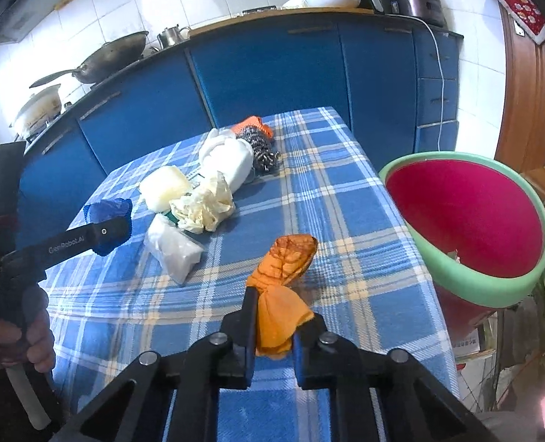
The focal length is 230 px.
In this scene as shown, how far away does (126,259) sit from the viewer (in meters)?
0.218

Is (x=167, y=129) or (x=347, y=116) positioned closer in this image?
(x=167, y=129)

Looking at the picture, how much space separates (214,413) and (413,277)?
0.446 feet

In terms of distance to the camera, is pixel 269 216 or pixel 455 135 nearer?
pixel 269 216

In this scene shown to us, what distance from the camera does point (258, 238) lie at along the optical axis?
0.620 ft

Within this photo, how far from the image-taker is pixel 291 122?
0.373m

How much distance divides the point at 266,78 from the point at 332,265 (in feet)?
2.073

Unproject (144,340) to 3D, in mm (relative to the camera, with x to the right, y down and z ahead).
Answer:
(-97, 89, 138)

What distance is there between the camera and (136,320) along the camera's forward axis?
0.507 ft

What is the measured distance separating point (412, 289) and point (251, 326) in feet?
0.338

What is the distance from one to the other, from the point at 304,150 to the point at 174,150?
0.291m

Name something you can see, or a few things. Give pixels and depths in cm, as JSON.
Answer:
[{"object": "steel scourer", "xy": [262, 153], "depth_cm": 25.0}, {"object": "orange crumpled wrapper", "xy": [290, 255], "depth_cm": 11.6}]

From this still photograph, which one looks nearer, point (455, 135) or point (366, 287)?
point (366, 287)

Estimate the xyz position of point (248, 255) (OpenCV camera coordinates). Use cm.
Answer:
(-1.9, 2.7, 17.8)

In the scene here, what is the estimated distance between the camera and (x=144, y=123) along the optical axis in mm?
554

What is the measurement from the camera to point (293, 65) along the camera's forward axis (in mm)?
582

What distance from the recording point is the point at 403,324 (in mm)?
107

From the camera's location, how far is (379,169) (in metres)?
0.950
